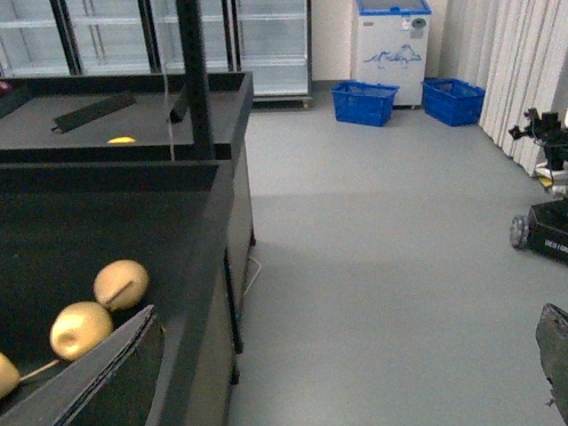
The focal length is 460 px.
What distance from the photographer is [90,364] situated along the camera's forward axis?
0.265 feet

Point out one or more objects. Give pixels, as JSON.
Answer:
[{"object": "bin", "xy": [87, 170]}]

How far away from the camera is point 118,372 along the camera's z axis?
8.3 cm

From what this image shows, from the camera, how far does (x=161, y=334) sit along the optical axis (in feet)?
0.335

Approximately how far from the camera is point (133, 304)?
0.723 meters
